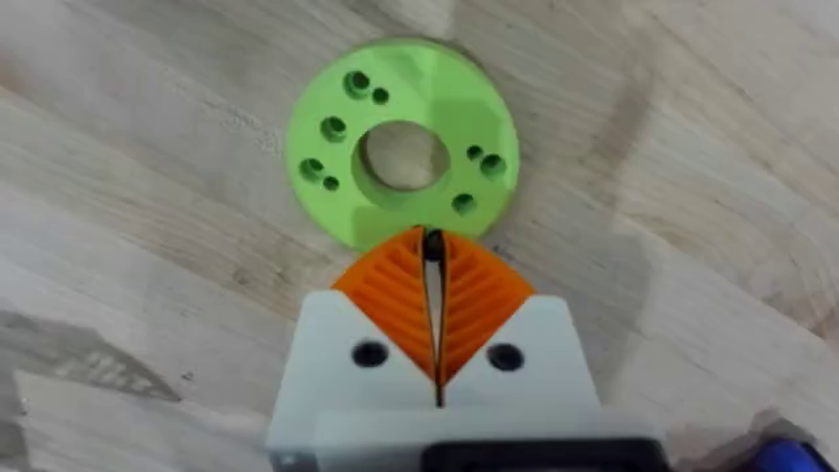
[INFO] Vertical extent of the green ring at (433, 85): 1.3 inches.
